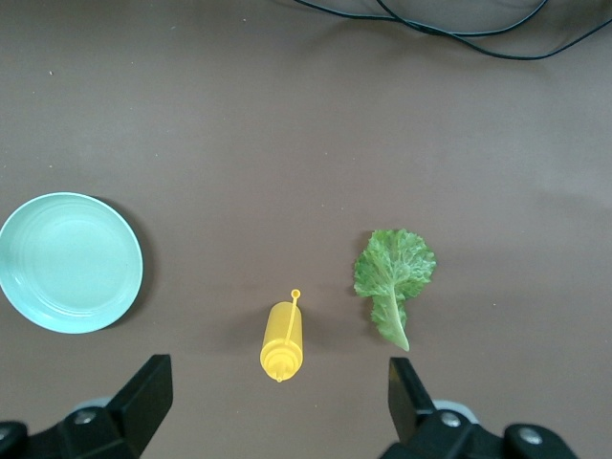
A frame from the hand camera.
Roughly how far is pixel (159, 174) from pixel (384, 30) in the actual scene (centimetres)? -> 37.4 centimetres
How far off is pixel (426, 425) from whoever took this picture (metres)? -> 0.103 metres
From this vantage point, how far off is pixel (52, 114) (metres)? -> 0.506 metres
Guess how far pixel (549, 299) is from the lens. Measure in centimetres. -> 56.5 centimetres
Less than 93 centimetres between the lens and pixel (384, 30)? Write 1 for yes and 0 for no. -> 1
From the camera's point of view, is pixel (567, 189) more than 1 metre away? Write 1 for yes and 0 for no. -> 0
